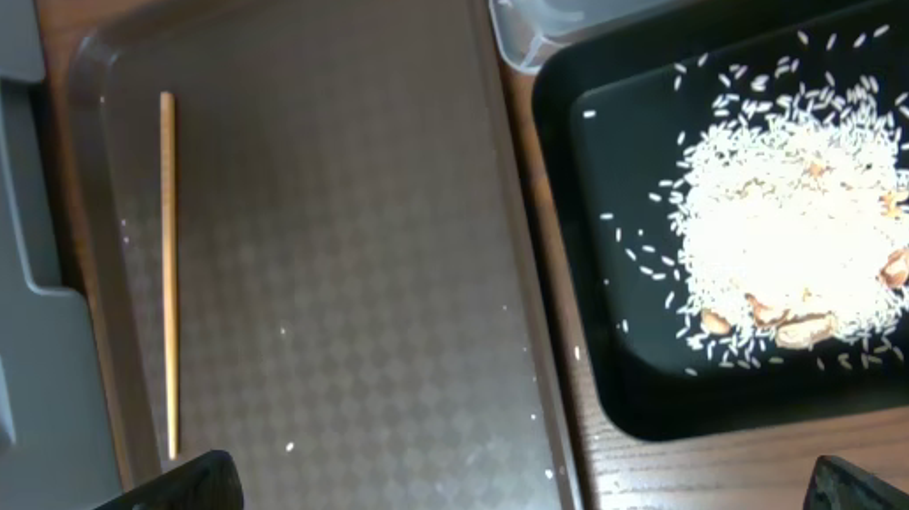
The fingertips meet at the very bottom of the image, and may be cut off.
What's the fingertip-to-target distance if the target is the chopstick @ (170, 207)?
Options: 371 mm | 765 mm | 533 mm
371 mm
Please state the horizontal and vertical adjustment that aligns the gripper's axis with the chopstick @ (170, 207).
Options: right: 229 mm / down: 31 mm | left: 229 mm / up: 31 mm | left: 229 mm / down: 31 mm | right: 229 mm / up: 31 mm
left: 229 mm / down: 31 mm
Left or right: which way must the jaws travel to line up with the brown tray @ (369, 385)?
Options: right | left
left
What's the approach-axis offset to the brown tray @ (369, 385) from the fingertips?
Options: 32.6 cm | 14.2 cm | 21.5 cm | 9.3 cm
21.5 cm
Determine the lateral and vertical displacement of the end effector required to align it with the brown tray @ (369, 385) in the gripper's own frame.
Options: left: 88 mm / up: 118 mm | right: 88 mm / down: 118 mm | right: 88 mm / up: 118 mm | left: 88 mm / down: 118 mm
left: 88 mm / down: 118 mm
